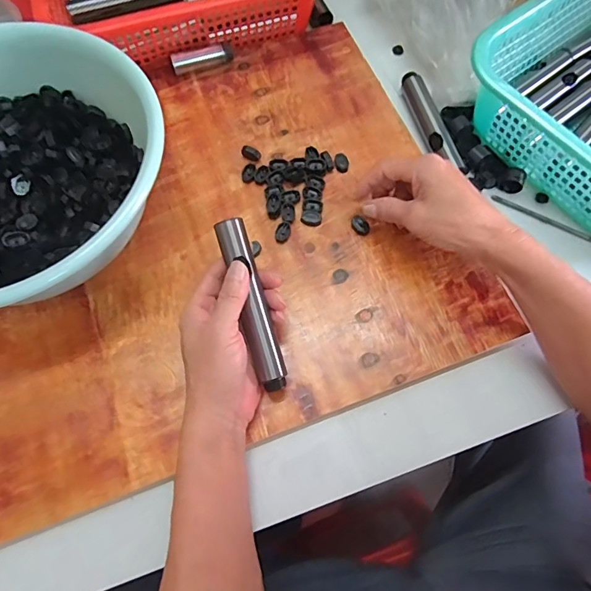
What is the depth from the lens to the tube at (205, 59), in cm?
52.9
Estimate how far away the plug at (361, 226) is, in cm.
45.4
